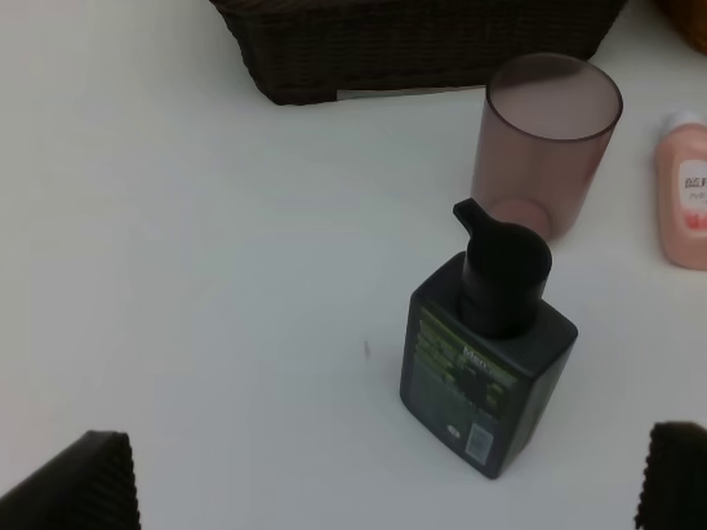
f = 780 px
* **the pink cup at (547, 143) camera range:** 405 millimetres
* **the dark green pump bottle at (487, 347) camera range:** 316 millimetres
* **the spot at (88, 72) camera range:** 587 millimetres
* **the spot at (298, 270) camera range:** 480 millimetres
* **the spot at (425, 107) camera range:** 573 millimetres
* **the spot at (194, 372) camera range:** 435 millimetres
